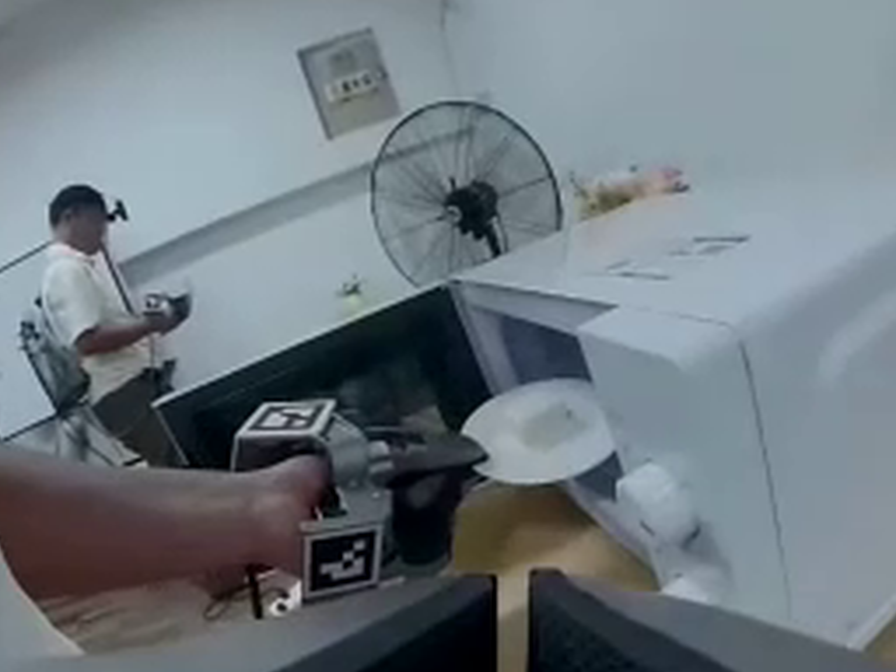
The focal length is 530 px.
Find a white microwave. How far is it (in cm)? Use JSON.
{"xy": [796, 358], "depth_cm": 19.1}
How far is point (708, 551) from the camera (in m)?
0.211
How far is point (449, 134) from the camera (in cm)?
184.4
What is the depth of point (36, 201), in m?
2.295
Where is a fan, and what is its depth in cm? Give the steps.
Pixel: (460, 176)
Endpoints: (375, 219), (538, 148)
Apparent size = √((538 − 375)² + (219 − 148)²) = 178 px
Physical size ≈ 63.9 cm
Depth = focal length × physical size / apparent size = 530 × 63.9 / 178 = 190.3 cm
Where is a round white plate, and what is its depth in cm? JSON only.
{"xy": [547, 432], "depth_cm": 47.0}
